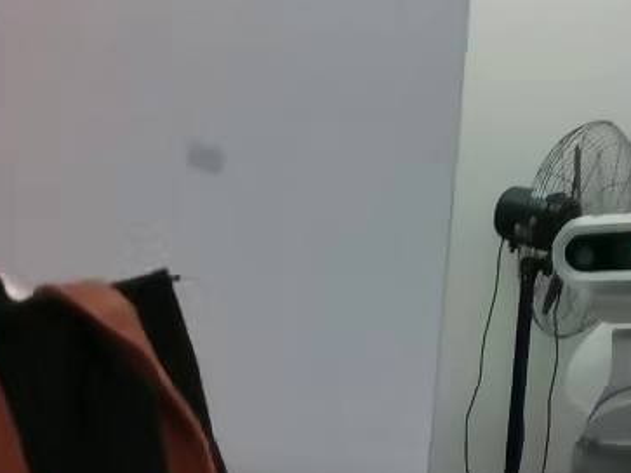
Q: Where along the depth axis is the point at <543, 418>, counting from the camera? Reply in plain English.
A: 212.9 cm, roughly.
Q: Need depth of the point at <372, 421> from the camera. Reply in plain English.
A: Roughly 84.5 cm.
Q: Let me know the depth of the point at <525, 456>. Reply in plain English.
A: It's about 213.5 cm away.
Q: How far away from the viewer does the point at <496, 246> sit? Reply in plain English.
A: Somewhere near 212.8 cm.
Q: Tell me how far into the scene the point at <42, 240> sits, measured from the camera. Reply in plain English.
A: 88.7 cm, roughly.
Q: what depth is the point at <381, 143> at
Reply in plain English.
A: About 84.1 cm.
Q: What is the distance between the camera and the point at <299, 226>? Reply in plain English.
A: Roughly 85.3 cm from the viewpoint.
